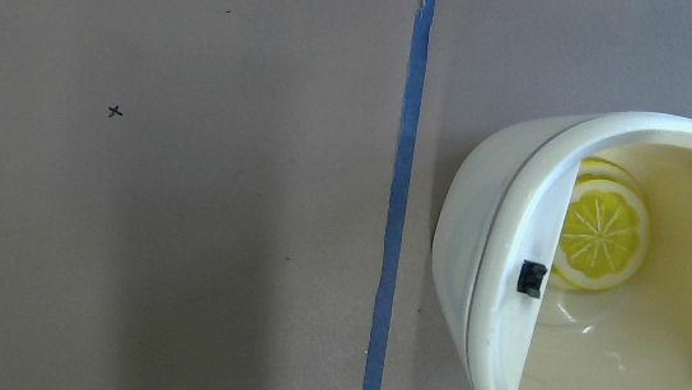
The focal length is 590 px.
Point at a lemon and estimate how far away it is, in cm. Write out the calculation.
Pixel: (606, 230)
Edge pixels: (591, 289), (619, 182)
Apparent span = √((619 − 591)² + (289 − 182)²) = 111 px
Actual span ≈ 6.3 cm
Distance from the camera = focal length × actual span ÷ apparent span = 590 × 6.3 ÷ 111 = 33.5 cm
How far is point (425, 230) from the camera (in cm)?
34.1
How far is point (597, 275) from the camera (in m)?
0.333
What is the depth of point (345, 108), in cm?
33.7
